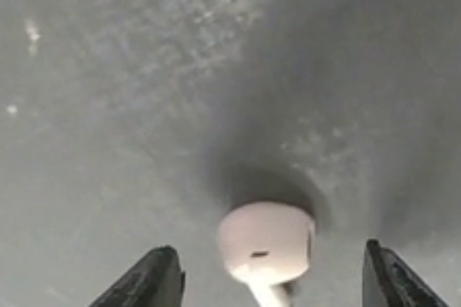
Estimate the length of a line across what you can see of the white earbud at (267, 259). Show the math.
Actual size ~ 1.7 cm
Edge pixels: (221, 250), (308, 267)
Apparent size = sqrt((308 - 221)**2 + (267 - 250)**2) = 89 px
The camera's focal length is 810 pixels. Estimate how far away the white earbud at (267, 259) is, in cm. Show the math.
Depth = focal length * actual size / apparent size = 810 * 1.7 / 89 = 15.5 cm
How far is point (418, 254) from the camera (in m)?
0.15
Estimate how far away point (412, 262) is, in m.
0.16
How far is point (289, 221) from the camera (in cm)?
14.8
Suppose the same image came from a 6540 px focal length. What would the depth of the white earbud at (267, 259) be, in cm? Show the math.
Depth = focal length * actual size / apparent size = 6540 * 1.7 / 89 = 124.9 cm
